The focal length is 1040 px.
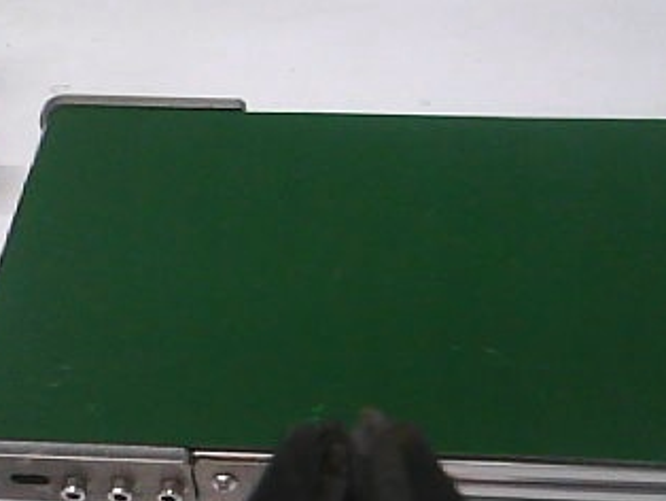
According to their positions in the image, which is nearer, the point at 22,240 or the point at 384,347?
the point at 384,347

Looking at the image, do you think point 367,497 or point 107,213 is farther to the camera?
point 107,213

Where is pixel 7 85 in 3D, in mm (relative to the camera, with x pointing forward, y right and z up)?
(519, -161, 81)

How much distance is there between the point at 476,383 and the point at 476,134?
113mm

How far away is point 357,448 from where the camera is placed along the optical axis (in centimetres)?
11.1

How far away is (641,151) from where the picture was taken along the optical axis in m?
0.388

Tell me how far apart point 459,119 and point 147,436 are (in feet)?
0.568

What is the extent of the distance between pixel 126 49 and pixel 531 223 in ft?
0.862

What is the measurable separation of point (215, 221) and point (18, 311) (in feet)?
0.239

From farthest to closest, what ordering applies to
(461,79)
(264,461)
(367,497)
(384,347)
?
(461,79) > (384,347) > (264,461) > (367,497)

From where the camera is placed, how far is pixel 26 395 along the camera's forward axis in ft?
1.049

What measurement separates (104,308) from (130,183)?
0.189 feet

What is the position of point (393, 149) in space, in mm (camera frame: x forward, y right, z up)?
(390, 23, 38)

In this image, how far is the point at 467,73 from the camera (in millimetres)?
523

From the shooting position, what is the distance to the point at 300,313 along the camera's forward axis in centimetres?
34.0

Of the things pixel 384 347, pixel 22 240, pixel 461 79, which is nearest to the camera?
pixel 384 347

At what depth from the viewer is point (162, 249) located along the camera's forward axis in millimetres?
360

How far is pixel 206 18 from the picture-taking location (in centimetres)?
55.3

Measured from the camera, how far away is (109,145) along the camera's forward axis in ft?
1.289

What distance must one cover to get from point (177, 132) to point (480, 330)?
0.142 m

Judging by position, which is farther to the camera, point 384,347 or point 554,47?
point 554,47

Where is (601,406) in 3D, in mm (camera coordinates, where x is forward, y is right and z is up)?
(314, 81, -47)

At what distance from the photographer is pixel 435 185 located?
37.8 cm
